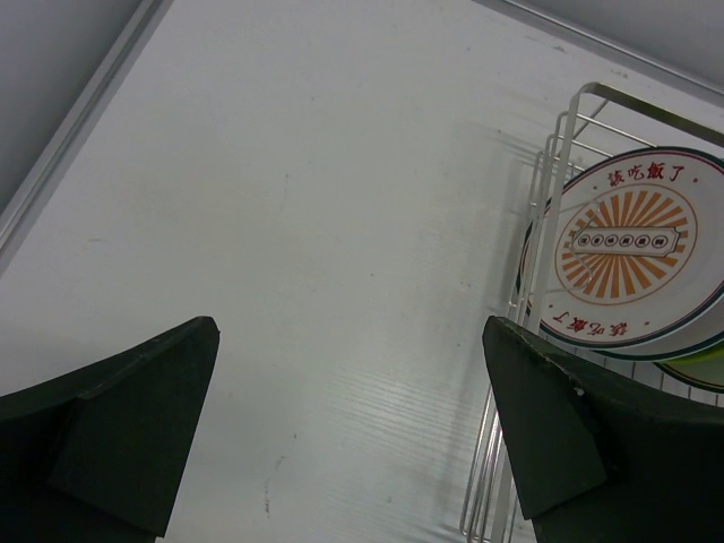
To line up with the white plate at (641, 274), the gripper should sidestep right.
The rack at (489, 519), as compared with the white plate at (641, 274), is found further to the left in the image.
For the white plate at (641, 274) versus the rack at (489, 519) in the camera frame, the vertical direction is up.
